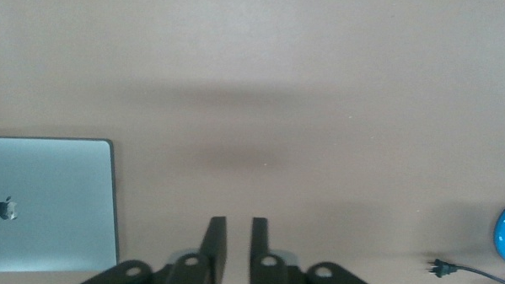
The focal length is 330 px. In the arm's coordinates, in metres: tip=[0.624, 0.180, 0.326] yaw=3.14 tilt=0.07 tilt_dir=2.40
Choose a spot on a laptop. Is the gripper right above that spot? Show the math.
Laptop: pixel (53, 206)
Going straight down, the gripper lands at: (241, 123)
Gap right in the picture ≈ -0.283 m
Gap up in the picture ≈ -0.116 m
Picture right, in the arm's axes = (cos(yaw), sin(yaw)) = (cos(3.14), sin(3.14)) = (-1.000, 0.002)
Picture up, in the arm's axes = (-sin(yaw), cos(yaw)) = (-0.002, -1.000)
Move = gap right × picture right + gap up × picture up = -0.283 × (-1.000, 0.002) + (-0.116) × (-0.002, -1.000) = (0.283, 0.115) m
New position = tip + move = (0.624, 0.180) + (0.283, 0.115) = (0.907, 0.295) m
Distance to move = √(0.283² + 0.115²) = 0.305 m
Lined up (within 0.02 m)? 0.305 ≥ 0.02, so no
